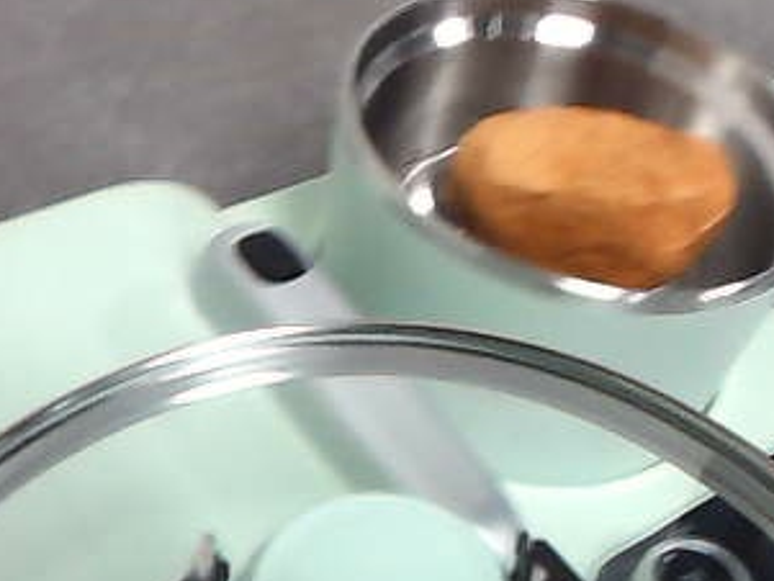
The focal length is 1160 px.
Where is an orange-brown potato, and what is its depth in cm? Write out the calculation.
Location: (597, 194)
Endpoints: (453, 157), (720, 224)
Size in pixels = sqrt((720 - 453)**2 + (224 - 157)**2) = 275 px
True size ~ 8.7 cm
Distance = focal length * true size / size in pixels = 1160 * 8.7 / 275 = 36.7 cm
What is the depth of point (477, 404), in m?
0.358
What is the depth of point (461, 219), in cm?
38.5
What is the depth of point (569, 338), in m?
0.330
